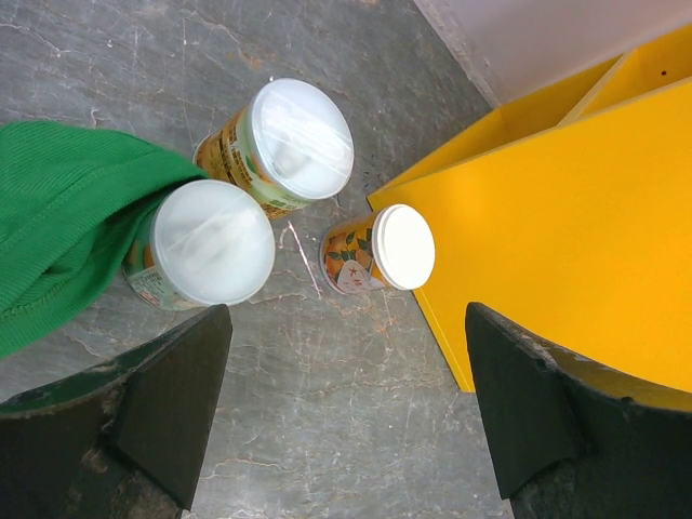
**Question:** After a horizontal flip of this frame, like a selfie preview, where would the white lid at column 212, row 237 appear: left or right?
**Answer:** right

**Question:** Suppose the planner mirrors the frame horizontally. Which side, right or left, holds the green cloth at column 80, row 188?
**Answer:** right

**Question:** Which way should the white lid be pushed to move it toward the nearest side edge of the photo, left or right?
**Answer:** left

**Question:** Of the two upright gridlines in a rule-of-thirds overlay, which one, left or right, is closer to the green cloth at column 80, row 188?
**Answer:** left

